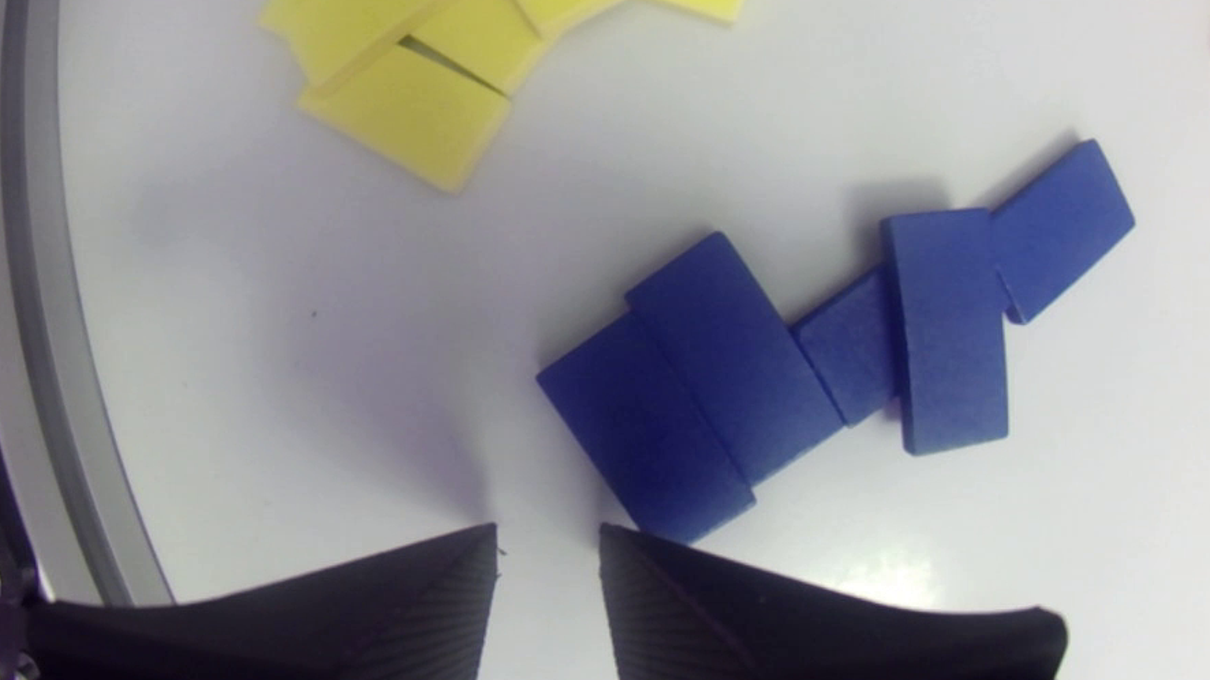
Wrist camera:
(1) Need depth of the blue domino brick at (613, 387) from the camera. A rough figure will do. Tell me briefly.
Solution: The estimated depth of the blue domino brick at (613, 387) from the camera is 11 centimeters.
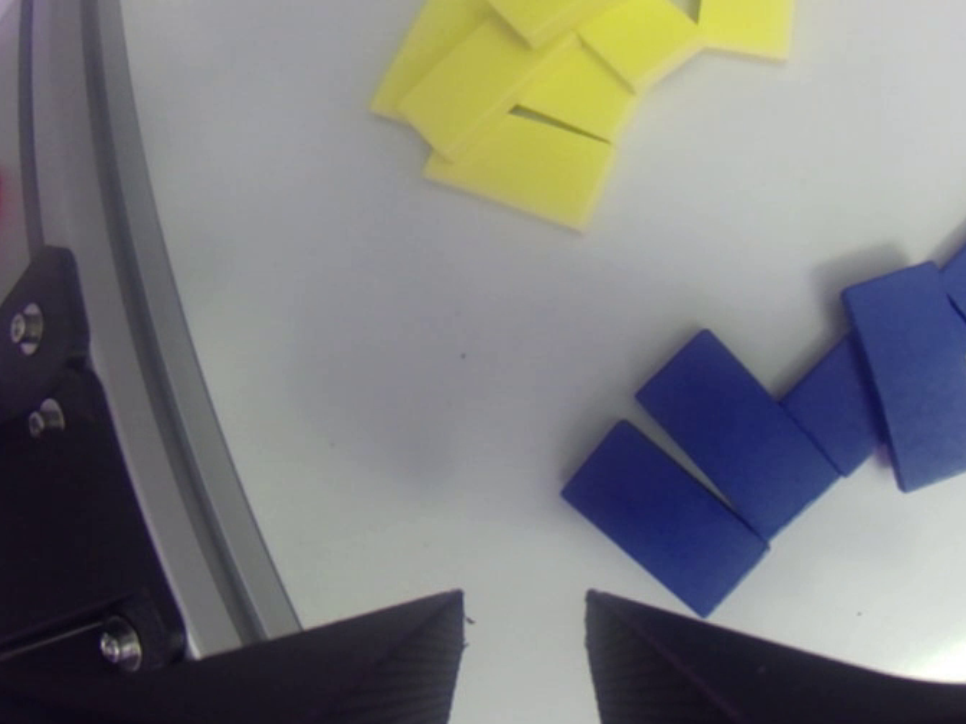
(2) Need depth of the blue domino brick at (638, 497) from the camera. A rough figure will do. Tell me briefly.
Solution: The estimated depth of the blue domino brick at (638, 497) from the camera is 14 centimeters.
